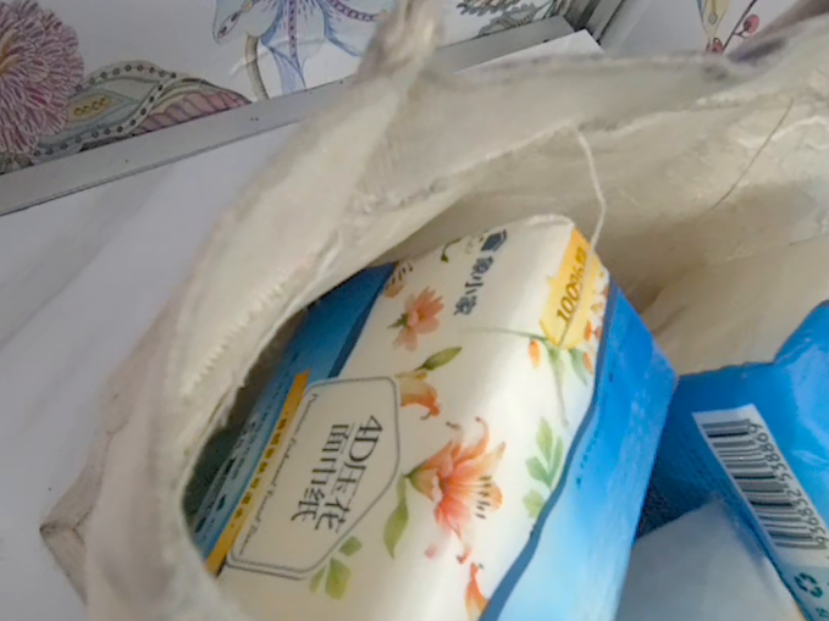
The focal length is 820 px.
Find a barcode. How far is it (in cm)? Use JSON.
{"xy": [735, 430], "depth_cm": 18.5}
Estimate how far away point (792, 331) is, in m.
0.181
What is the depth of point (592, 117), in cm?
17.0
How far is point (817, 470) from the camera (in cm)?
18.2
